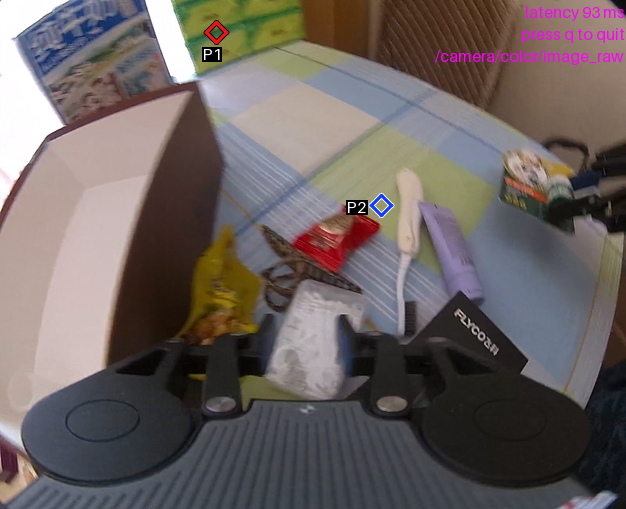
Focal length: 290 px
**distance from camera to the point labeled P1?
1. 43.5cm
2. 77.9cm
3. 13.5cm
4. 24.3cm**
1

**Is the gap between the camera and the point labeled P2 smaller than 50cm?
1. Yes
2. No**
1

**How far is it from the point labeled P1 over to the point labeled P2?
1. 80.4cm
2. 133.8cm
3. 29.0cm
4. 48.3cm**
4

